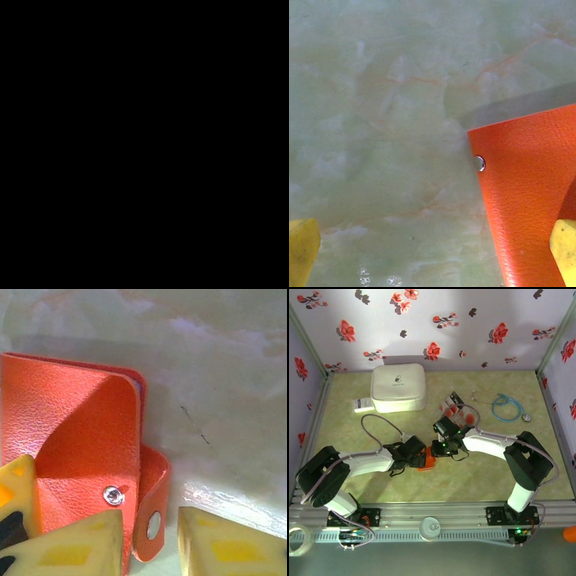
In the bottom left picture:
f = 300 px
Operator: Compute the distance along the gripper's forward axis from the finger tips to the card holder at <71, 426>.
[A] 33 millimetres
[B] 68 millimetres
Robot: A
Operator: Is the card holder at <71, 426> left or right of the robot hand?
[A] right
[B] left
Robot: B
